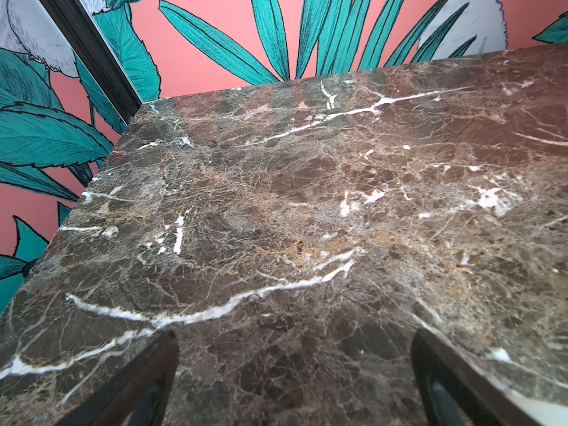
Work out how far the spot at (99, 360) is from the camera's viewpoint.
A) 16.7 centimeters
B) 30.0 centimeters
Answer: A
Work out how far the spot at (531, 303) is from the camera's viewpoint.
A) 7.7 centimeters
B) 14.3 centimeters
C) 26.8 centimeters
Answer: B
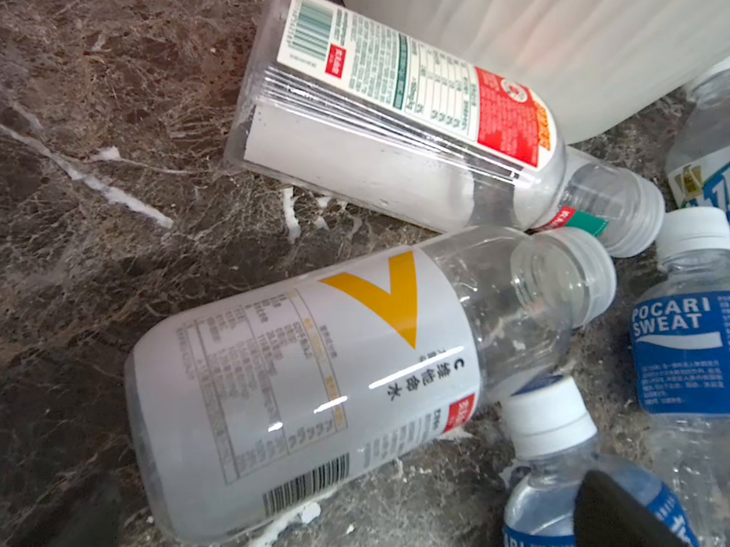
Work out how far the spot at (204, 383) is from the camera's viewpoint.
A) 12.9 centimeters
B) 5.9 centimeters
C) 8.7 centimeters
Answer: A
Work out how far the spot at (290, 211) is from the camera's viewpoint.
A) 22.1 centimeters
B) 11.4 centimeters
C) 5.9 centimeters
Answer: A
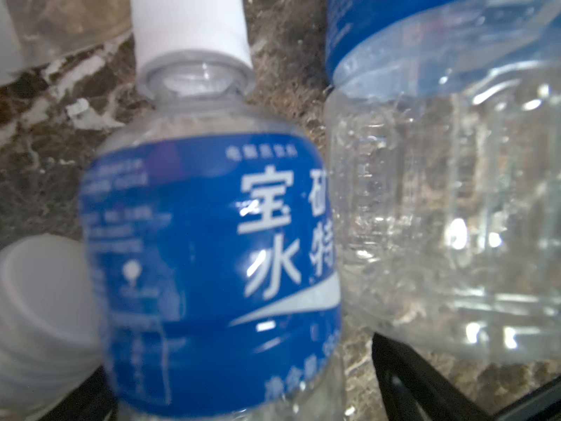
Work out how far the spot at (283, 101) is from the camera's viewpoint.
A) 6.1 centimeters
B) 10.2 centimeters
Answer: B
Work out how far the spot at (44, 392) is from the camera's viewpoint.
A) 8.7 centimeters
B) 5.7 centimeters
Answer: B
